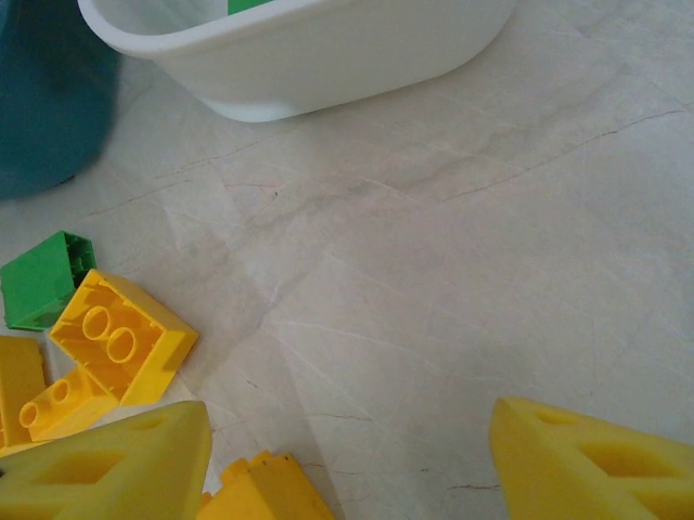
Would telling the robot to swing its gripper leftward in the camera frame send it toward it or away from it, with respect to the green brick seen at (39, 281)?
Toward it.
Say someone nudges the green brick seen at (39, 281) straight toward the middle of the picture. Would it slide left or right?
Right.
